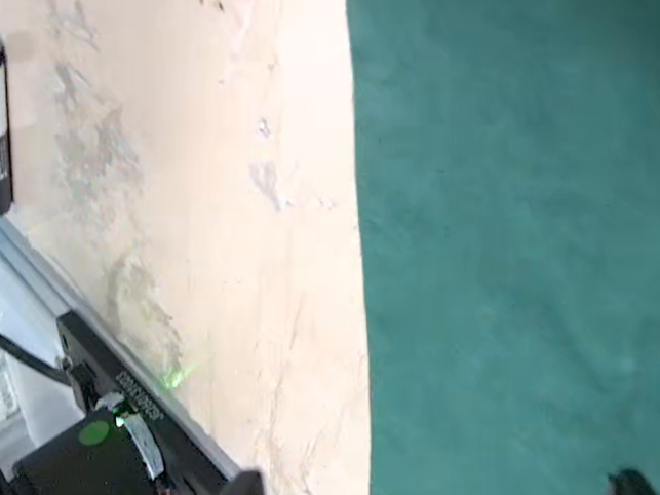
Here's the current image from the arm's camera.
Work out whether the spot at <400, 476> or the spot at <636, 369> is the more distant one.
The spot at <400, 476>

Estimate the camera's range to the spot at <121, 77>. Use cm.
Approx. 29.5 cm

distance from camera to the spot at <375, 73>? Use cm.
Approx. 16.8 cm

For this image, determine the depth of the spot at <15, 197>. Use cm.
Approx. 49.9 cm

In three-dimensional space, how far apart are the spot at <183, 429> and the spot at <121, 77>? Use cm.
Approx. 20.1 cm

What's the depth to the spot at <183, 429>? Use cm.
Approx. 42.1 cm

